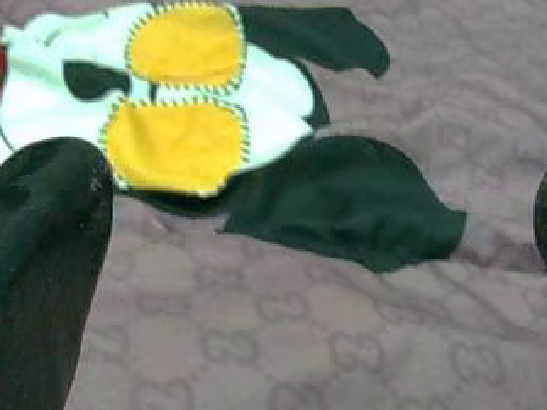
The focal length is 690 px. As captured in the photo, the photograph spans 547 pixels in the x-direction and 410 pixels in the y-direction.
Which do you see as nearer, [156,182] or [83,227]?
[83,227]

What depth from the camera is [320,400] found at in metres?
0.201

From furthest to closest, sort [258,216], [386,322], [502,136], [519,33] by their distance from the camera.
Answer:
[519,33]
[502,136]
[258,216]
[386,322]

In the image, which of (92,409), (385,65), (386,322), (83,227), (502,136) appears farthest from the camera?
(385,65)

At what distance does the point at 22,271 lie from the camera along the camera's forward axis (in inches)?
2.71

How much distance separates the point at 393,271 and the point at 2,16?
265 millimetres

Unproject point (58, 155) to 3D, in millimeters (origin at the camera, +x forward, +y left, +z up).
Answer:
(92, 28, 7)

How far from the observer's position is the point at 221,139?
1.041 ft

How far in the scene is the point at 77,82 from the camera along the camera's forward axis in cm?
33.6

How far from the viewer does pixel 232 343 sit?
21.1cm

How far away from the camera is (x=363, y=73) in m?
0.378

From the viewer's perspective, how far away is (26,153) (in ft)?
0.304

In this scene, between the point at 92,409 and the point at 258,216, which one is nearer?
the point at 92,409

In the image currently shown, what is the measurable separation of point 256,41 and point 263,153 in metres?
0.101

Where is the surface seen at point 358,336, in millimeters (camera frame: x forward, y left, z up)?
(219, -26, -40)

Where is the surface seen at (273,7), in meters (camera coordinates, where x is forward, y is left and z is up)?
(0.430, 0.000, 0.126)

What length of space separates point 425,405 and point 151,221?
4.70 inches

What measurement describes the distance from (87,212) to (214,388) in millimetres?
120

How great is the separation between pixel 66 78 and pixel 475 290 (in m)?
0.214

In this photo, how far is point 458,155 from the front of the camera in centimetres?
32.2

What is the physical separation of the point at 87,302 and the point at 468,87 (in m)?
0.338

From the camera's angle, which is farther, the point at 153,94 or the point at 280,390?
the point at 153,94

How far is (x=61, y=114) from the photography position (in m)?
0.315
